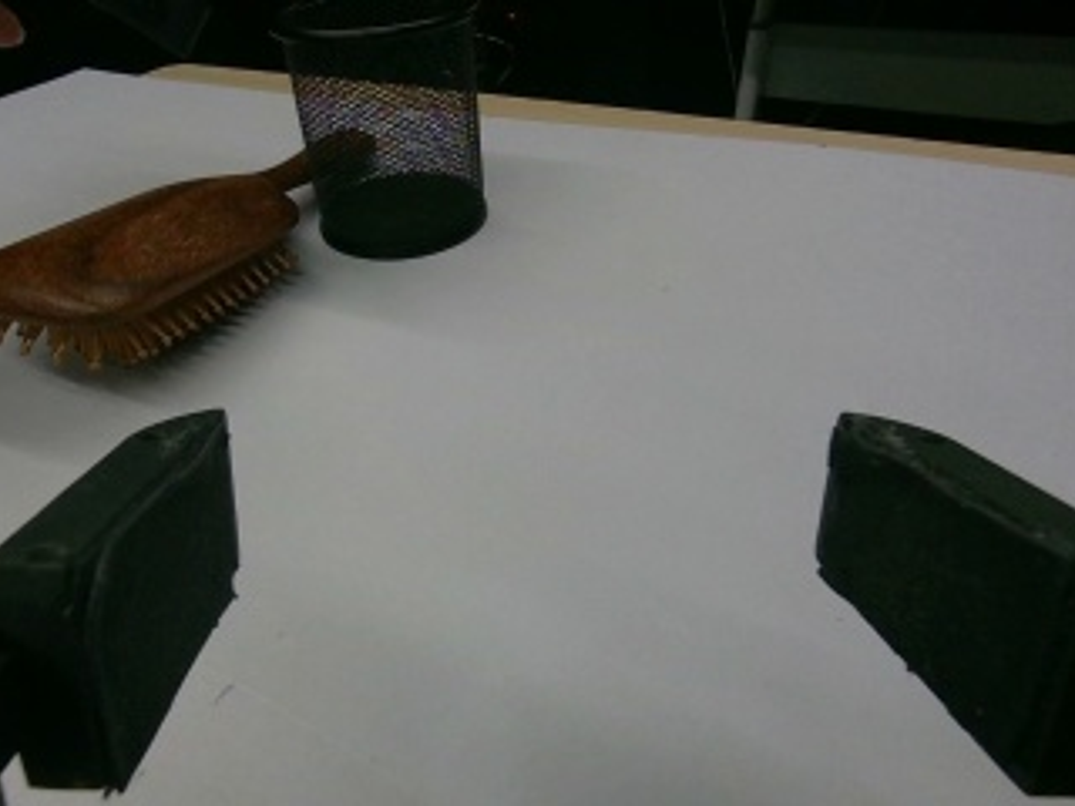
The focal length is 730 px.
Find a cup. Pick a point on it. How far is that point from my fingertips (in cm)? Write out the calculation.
Where the fingertips would meet: pixel (519, 444), depth ≈ 11.2 cm
Cup: pixel (377, 52), depth ≈ 27.6 cm
Ahead = object depth − fingertip depth = 27.6 − 11.2 = 16.4 cm
Right of the fingertips ≈ -4.1 cm
Down from the fingertips ≈ -13.9 cm
Straight-line distance = √(ahead² + right² + down²) = √(16.4² + (-4.1)² + (-13.9)²) = 21.9 cm
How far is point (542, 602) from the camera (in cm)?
19.1
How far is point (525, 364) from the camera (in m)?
0.269
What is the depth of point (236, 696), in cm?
17.7
